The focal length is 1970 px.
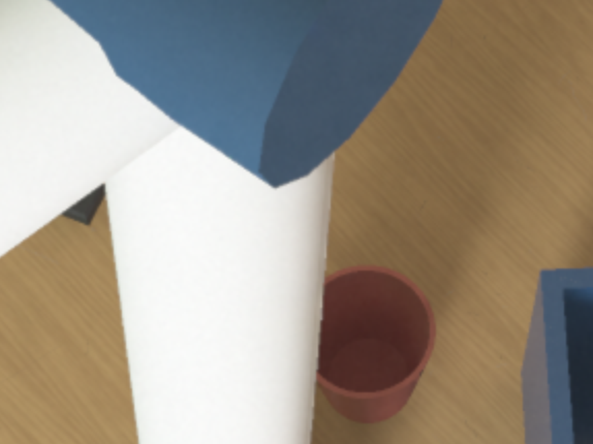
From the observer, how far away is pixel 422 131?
115.2cm

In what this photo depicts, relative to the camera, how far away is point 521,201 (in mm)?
1133

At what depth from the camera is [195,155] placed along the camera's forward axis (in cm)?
49.3

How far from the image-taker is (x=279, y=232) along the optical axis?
541mm

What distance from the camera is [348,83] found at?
0.457 meters

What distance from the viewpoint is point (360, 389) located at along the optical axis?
3.588ft

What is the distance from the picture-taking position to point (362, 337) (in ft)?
3.615

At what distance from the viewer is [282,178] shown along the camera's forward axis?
0.456m

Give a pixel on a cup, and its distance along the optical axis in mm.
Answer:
(372, 341), 1103 mm

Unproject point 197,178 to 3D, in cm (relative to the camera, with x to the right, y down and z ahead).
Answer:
(-2.5, -1.1, 50.3)
